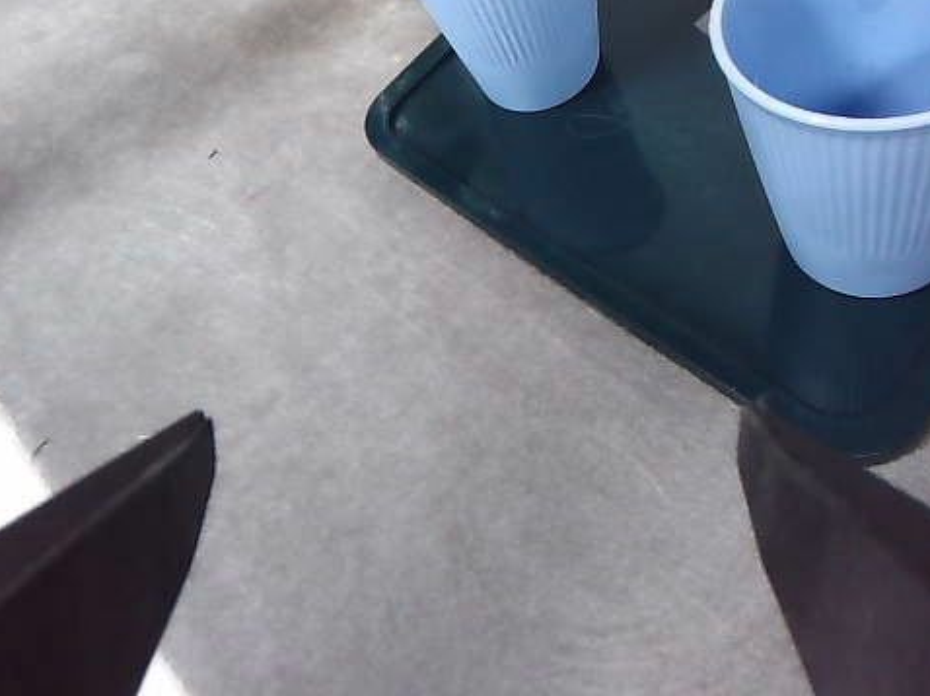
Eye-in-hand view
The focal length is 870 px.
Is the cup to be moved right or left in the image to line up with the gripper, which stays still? Left.
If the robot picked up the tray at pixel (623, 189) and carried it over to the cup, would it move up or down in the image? Up.
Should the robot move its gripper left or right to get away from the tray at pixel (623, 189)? Left.
